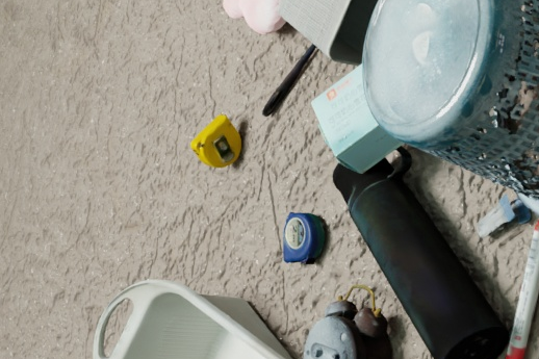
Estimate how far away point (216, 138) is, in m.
1.169
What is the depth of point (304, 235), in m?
1.042
